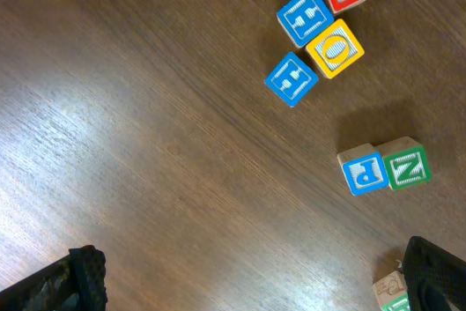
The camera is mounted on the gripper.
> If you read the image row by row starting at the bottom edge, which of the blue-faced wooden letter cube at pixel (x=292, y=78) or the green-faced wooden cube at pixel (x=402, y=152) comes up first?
The green-faced wooden cube
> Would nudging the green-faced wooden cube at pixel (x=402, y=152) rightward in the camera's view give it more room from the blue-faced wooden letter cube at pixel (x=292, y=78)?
Yes
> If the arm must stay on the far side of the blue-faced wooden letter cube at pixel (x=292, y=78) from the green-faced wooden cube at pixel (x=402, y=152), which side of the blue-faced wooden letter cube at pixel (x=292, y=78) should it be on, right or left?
Left
